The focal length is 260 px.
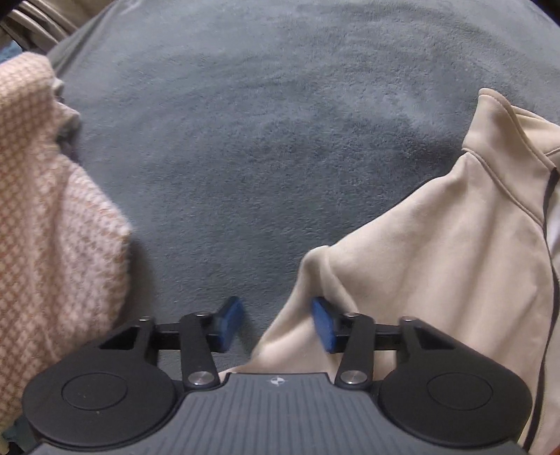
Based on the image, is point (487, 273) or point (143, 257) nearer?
point (487, 273)

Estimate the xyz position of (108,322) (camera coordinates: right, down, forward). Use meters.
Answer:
(-0.135, 0.064, 0.166)

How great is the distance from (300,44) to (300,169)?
125 millimetres

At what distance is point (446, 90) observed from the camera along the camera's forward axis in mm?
156

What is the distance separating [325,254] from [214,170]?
10.2cm

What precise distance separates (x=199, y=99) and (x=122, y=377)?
204 mm

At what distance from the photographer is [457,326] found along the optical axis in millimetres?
114

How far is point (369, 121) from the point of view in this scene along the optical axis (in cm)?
16.3

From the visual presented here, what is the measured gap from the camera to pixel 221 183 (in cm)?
17.3

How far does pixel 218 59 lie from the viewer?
189mm

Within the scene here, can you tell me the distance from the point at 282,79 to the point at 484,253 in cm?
18.8

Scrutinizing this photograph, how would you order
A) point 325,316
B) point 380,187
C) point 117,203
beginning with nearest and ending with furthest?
point 325,316
point 380,187
point 117,203

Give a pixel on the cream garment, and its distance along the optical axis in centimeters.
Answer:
[437,263], 11.9 centimeters

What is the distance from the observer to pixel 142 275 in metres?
0.18

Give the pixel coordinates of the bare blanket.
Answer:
(280, 122)

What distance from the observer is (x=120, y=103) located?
0.666 feet

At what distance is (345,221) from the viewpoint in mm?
158

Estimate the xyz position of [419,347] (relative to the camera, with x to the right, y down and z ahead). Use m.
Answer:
(0.045, 0.034, 0.071)

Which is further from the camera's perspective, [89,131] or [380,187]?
[89,131]
